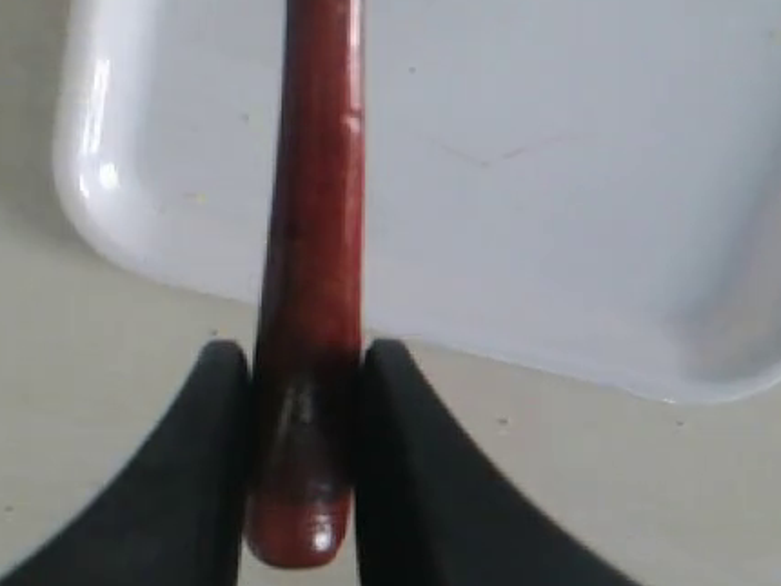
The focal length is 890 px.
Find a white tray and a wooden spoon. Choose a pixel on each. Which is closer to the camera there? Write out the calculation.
White tray: pixel (598, 58), depth: about 21.2 cm
Wooden spoon: pixel (318, 149), depth: about 10.6 cm
Compare the depths: 10.6 < 21.2
Closer to the camera: wooden spoon
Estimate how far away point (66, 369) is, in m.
0.248
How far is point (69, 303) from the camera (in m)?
0.241
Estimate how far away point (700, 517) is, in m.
0.252
